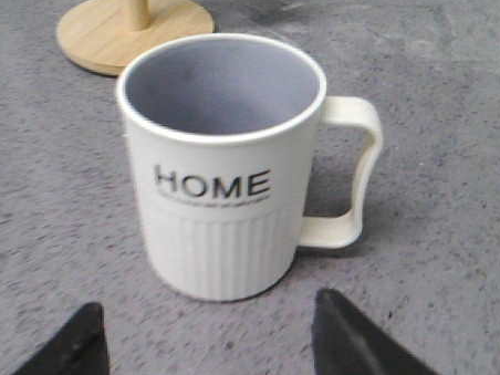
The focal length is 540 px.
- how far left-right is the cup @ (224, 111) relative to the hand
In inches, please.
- 0.3 inches right
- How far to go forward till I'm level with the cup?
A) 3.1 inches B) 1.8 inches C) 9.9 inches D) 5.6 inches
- D)
